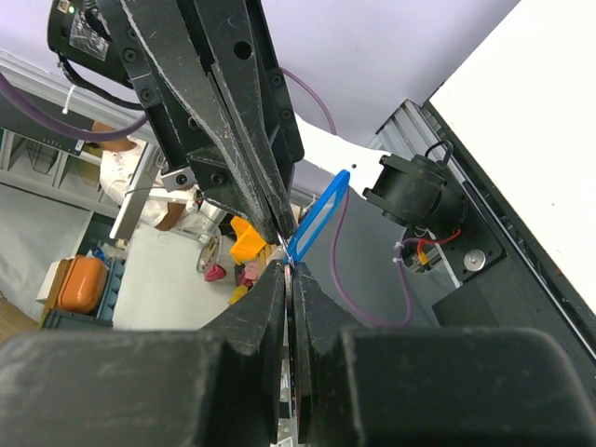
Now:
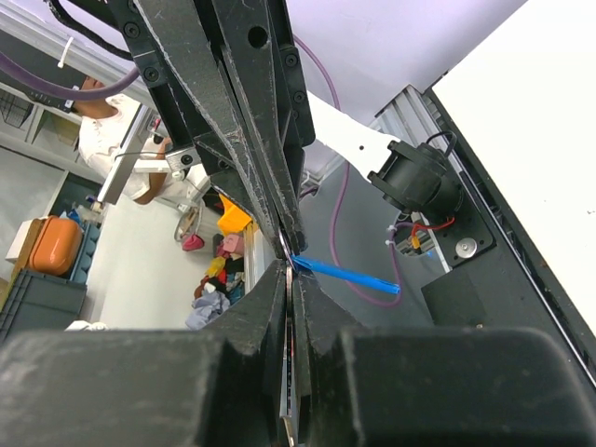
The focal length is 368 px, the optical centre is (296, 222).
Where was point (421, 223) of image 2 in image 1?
[427, 238]
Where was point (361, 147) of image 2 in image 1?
[354, 165]
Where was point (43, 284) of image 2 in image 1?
[71, 323]
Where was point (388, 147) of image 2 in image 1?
[380, 162]
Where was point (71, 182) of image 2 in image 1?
[96, 221]
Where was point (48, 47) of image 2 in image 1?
[54, 97]
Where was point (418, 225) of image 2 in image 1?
[424, 240]
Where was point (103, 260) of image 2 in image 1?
[128, 295]
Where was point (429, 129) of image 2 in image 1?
[429, 141]
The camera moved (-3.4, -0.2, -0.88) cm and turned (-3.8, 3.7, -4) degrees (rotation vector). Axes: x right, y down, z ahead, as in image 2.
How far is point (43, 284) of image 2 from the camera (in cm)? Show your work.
Same point in image 1: (71, 323)
Lens distortion: small
Without the rotation = (71, 323) rotated by (3.8, -3.7, 4) degrees = (35, 284)
Disparity in x = 35 − 43 = -8 px, too small to triangulate
Depth by eye ≈ 191.3 cm
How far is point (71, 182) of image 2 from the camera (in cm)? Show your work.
Same point in image 1: (96, 221)
Lens distortion: small
Without the rotation = (96, 221) rotated by (3.8, -3.7, 4) degrees = (65, 181)
Disparity in x = 65 − 71 = -6 px, too small to triangulate
Depth by eye ≈ 280.3 cm
